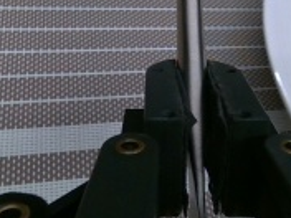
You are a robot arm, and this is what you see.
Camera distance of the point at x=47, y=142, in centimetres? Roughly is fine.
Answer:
15 cm.
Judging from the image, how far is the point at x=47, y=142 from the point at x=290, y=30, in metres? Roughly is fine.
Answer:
0.12 m.
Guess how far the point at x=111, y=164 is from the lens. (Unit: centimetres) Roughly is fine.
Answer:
7 cm.
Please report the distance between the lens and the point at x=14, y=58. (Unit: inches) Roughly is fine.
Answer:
6 in.
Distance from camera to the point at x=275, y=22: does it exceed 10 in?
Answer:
No.
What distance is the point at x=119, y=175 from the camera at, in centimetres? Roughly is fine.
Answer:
7 cm.
